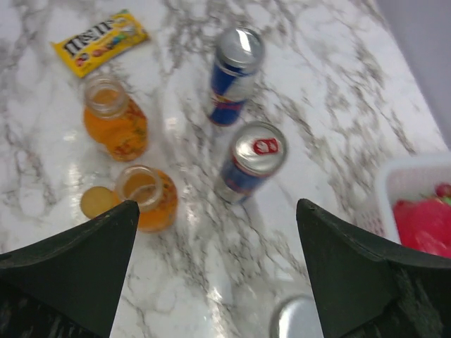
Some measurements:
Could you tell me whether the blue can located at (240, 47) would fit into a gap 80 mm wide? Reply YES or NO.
YES
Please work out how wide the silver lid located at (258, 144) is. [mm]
48
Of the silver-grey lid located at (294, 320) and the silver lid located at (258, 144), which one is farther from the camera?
silver-grey lid
